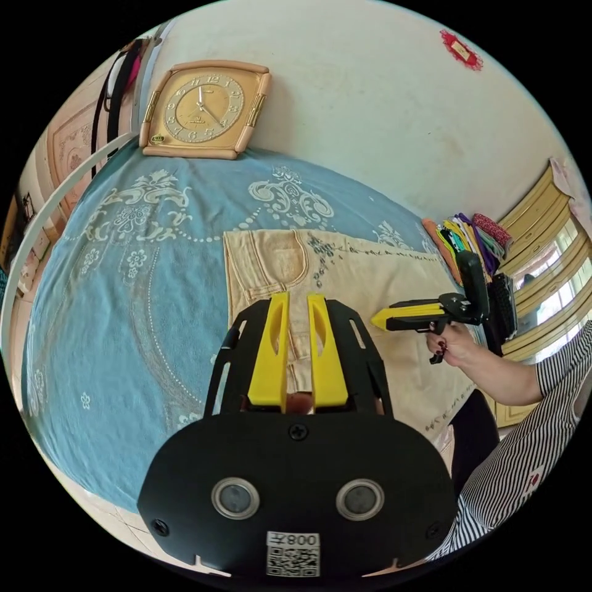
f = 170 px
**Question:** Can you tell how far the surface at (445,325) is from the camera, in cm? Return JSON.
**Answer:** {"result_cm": 18.9}

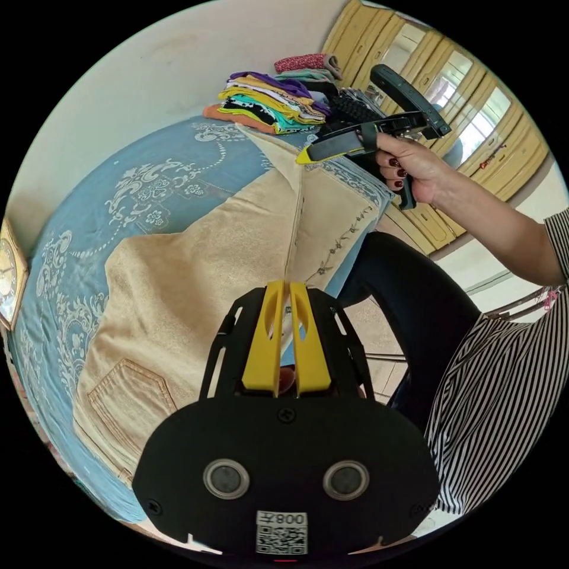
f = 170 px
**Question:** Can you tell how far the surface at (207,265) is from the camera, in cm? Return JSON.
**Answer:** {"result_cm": 23.8}

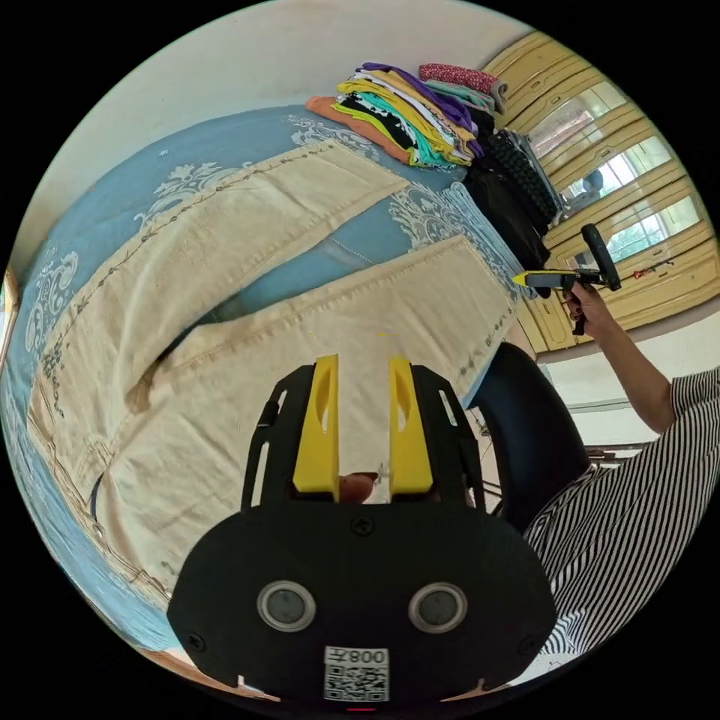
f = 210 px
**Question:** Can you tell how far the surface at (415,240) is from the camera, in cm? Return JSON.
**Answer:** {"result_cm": 31.2}

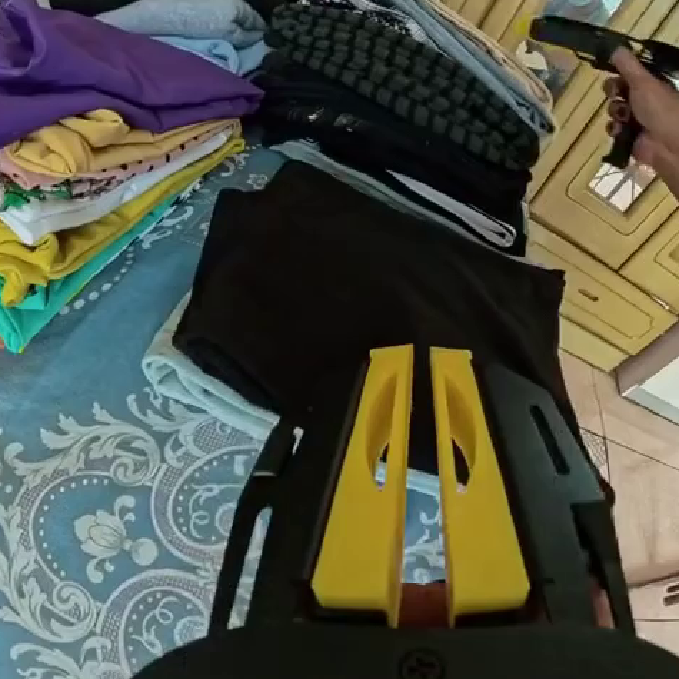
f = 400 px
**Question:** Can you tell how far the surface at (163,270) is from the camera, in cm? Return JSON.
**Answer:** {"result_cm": 22.5}

